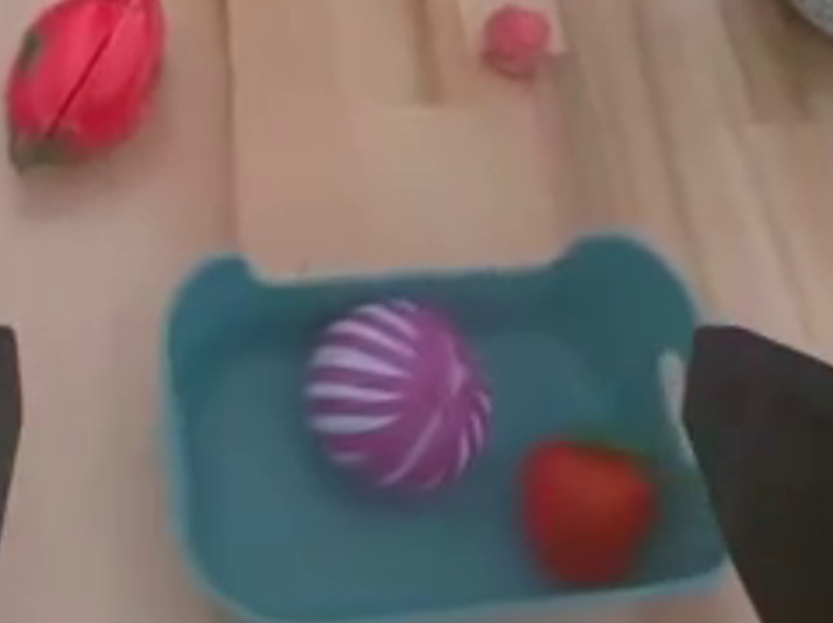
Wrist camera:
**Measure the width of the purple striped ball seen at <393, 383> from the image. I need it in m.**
0.052 meters

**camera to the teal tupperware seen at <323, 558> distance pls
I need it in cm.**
32.9 centimeters

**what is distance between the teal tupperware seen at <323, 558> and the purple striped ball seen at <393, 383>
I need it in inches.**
2.2 inches

